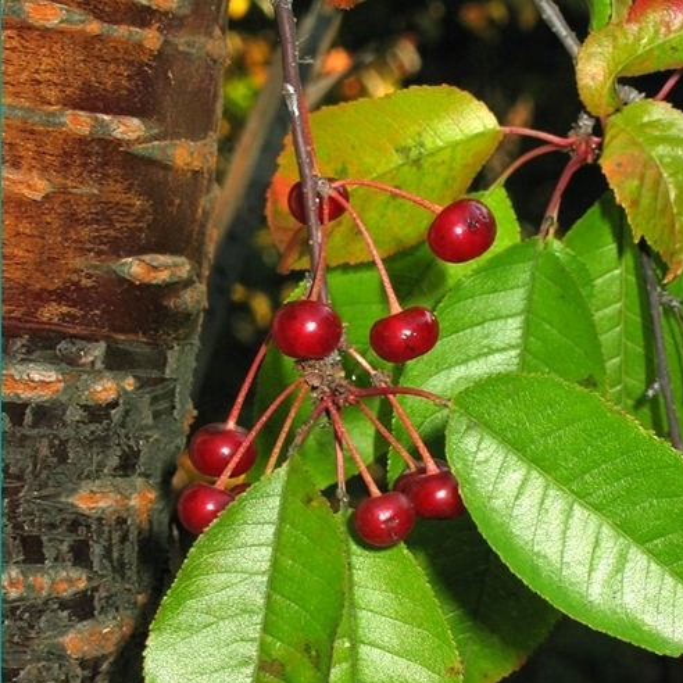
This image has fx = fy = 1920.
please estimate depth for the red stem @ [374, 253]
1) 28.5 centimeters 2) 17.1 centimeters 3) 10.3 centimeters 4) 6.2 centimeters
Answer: 1
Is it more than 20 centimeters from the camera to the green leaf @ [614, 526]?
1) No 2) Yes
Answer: 2
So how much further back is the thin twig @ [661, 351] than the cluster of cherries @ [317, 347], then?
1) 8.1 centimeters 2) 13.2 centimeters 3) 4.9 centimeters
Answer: 3
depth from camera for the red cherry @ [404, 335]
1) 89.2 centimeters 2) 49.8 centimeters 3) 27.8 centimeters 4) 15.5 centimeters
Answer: 3
